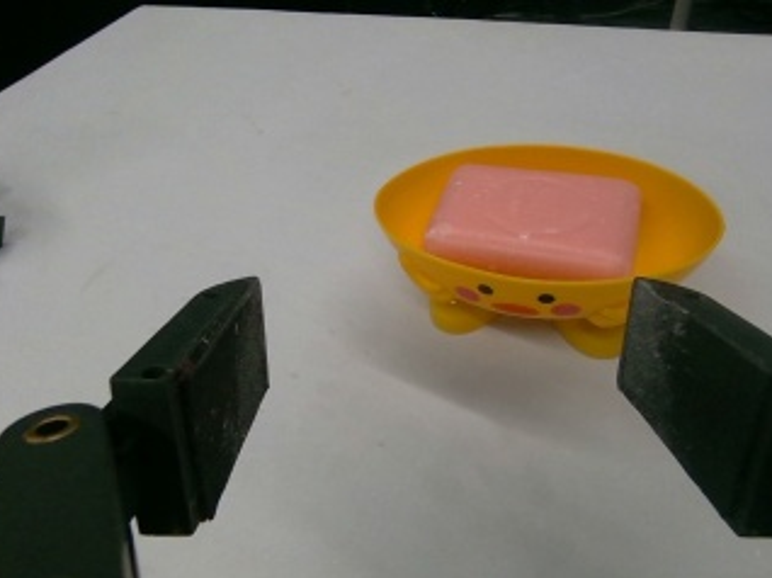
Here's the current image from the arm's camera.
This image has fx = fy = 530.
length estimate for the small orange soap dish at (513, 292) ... 116 millimetres
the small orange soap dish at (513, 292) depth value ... 182 millimetres
